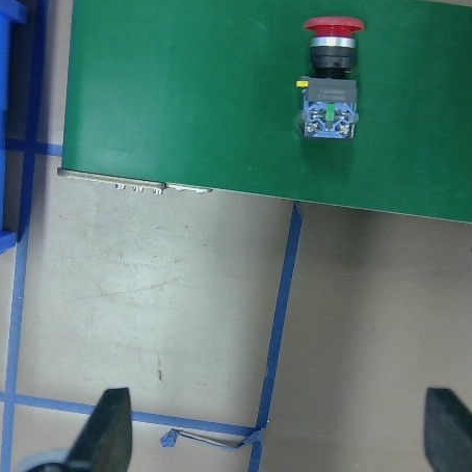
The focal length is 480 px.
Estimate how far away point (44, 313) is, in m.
0.442
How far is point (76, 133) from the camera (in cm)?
34.7
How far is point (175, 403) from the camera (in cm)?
45.5
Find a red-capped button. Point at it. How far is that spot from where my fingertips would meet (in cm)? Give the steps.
Where the fingertips would meet: pixel (282, 397), depth ≈ 16.0 cm
Red-capped button: pixel (326, 25), depth ≈ 32.5 cm
Ahead = object depth − fingertip depth = 32.5 − 16.0 = 16.5 cm
Right of the fingertips ≈ 4.3 cm
Down from the fingertips ≈ -19.2 cm
Straight-line distance = √(ahead² + right² + down²) = √(16.5² + 4.3² + (-19.2)²) = 25.7 cm
